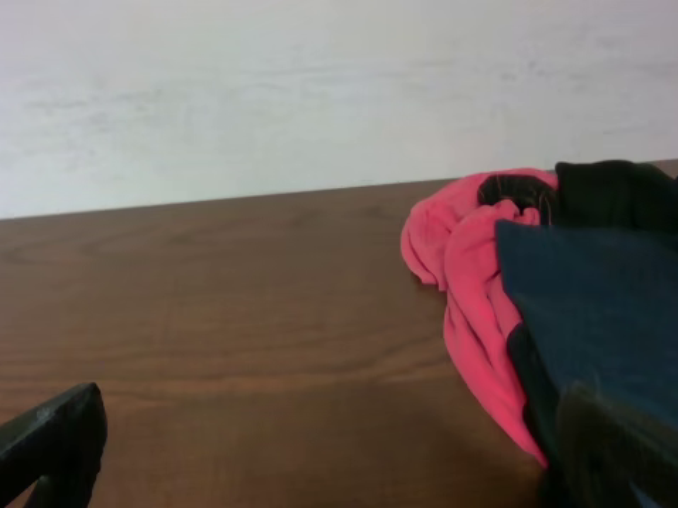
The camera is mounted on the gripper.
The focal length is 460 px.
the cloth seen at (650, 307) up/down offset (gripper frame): down by 4.1 inches
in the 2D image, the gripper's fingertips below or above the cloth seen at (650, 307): below
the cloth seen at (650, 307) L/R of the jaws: right
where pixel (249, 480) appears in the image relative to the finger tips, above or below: below
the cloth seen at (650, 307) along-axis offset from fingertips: 8.4 inches
